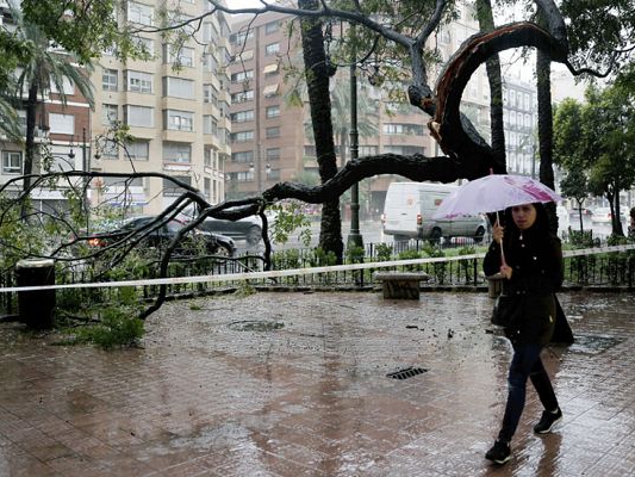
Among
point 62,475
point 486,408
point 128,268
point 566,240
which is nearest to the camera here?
point 62,475

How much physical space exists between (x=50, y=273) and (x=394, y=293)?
20.2 feet

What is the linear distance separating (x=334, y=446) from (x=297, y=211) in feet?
19.0

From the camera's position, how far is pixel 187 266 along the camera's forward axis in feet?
42.8

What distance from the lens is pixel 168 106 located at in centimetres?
5155

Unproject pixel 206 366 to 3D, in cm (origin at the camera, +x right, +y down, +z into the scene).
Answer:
(-120, 139, 694)

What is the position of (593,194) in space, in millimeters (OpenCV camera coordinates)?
(12966, -2040, 29726)

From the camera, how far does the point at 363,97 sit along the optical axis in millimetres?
60444

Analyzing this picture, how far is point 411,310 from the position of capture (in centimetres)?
1081

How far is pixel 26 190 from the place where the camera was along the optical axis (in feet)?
29.9

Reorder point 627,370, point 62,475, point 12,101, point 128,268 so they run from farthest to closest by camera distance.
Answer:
1. point 12,101
2. point 128,268
3. point 627,370
4. point 62,475

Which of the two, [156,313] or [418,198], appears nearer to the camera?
[156,313]

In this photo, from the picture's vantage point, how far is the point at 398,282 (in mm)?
12175

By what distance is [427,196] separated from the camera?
29.9m

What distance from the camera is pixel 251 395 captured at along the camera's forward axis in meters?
5.82

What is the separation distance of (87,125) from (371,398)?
46.5 metres

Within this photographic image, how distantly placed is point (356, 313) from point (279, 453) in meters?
6.36

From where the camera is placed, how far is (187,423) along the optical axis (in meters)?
5.01

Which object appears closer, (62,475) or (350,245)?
(62,475)

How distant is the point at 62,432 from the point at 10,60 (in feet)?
26.1

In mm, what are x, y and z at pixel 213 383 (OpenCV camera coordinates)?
(-1012, 1414, 6241)

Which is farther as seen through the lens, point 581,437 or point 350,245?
point 350,245

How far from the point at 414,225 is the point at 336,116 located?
111ft
